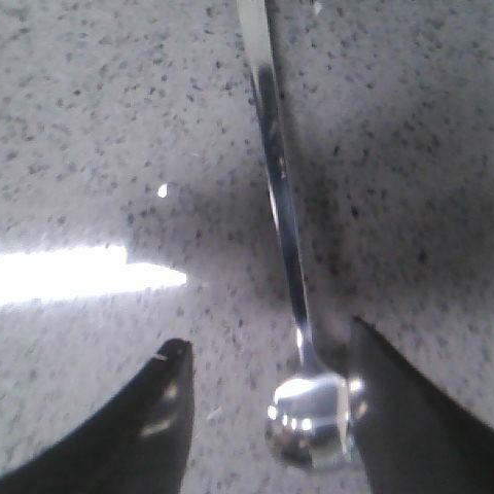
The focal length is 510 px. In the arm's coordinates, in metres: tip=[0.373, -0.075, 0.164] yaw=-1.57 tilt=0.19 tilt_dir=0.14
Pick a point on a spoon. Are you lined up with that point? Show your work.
Spoon: pixel (310, 436)
Going straight down, the gripper lands at: (280, 302)
Offset right in the image: about 0.010 m
Offset up in the image: about -0.050 m
Image right, in the arm's axes = (cos(yaw), sin(yaw)) = (cos(-1.57), sin(-1.57)) = (0.001, -1.000)
Image up, in the arm's axes = (-sin(yaw), cos(yaw)) = (1.000, 0.001)
Move = offset right * image right + offset up * image up = 0.010 * (0.001, -1.000) + (-0.050) * (1.000, 0.001) = (-0.050, -0.010) m
New position = tip + move = (0.373, -0.075) + (-0.050, -0.010) = (0.323, -0.085) m
Distance to move = sqrt((-0.050)^2 + (-0.010)^2) = 0.051 m
Lined up (within 0.02 m)? 0.051 >= 0.02, so no
